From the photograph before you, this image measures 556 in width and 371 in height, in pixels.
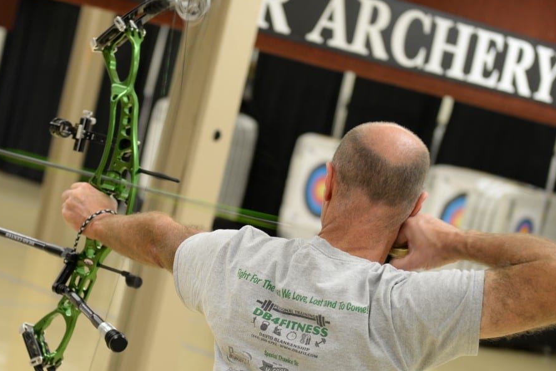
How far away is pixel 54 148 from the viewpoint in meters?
7.47

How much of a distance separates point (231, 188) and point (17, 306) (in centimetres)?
385

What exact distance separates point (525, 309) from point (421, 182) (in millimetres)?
209

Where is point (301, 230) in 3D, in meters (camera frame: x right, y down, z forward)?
(0.19, 0.36, 8.14)

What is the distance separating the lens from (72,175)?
6595 mm

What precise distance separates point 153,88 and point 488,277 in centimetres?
844

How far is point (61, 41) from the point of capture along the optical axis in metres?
11.0

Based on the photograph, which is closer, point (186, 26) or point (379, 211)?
point (379, 211)

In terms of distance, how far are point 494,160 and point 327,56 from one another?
5.73 m

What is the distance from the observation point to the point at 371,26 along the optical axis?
3133 millimetres

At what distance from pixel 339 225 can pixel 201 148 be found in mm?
1588

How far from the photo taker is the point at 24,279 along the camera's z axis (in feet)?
19.8

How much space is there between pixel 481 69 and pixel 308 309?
228 cm

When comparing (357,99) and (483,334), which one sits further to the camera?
(357,99)

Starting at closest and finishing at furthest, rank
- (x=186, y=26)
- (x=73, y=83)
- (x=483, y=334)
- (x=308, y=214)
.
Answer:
(x=483, y=334) < (x=186, y=26) < (x=73, y=83) < (x=308, y=214)

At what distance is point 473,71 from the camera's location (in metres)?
3.38

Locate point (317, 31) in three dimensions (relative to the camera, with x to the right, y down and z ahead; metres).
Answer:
(0.11, -0.45, 3.02)

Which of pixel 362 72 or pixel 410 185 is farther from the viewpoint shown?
pixel 362 72

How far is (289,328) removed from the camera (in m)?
1.28

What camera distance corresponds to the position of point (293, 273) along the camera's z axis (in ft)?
4.24

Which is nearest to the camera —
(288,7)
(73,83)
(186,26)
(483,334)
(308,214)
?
(483,334)

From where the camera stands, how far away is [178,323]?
9.53 feet

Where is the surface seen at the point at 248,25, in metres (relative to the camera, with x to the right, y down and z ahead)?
(-0.08, -0.45, 2.91)
